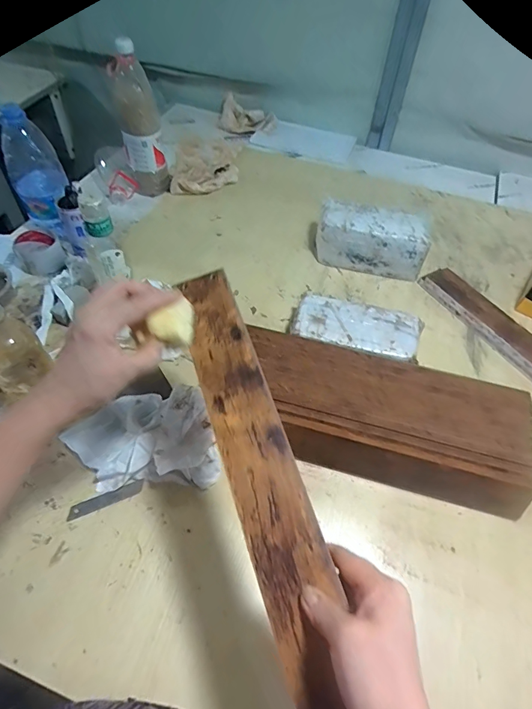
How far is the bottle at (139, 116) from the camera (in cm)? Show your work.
Endpoints: (117, 37), (160, 195)
True size ≈ 33.6 cm
Size in the image = sqrt((160 - 117)^2 + (195 - 37)^2) = 164 px
Focal length ≈ 410 px
Depth = focal length * true size / size in the image = 410 * 33.6 / 164 = 84.0 cm
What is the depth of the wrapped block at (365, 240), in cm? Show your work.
Endpoints: (316, 230), (428, 251)
True size ≈ 23.1 cm
Size in the image = sqrt((428 - 316)^2 + (251 - 230)^2) = 114 px
Depth = focal length * true size / size in the image = 410 * 23.1 / 114 = 83.1 cm
